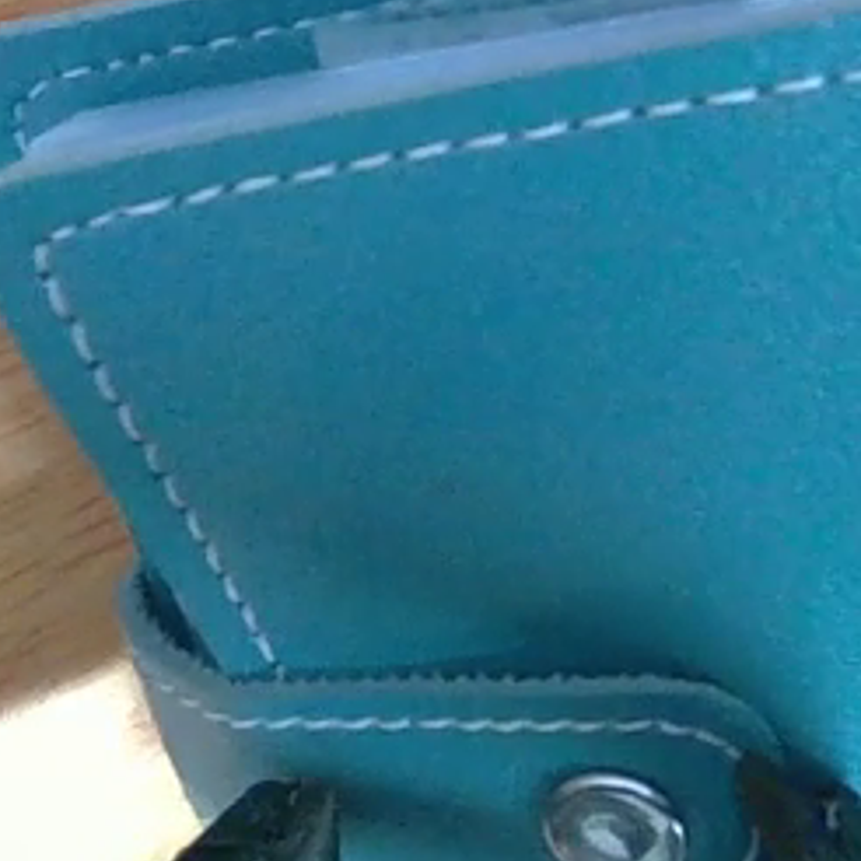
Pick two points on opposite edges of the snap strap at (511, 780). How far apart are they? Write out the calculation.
Physical size ≈ 4.2 cm
Edges: (151, 710), (746, 827)
Size in the image = √((746 − 151)² + (827 − 710)²) = 606 px
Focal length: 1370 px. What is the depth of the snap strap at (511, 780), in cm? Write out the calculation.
Depth = focal length × physical size ÷ size in the image = 1370 × 4.2 ÷ 606 = 9.5 cm
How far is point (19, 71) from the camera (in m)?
0.086
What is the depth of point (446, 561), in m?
0.082
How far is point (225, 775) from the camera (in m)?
0.095
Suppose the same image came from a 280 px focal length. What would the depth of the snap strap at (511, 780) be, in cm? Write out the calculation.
Depth = focal length × physical size ÷ size in the image = 280 × 4.2 ÷ 606 = 1.9 cm
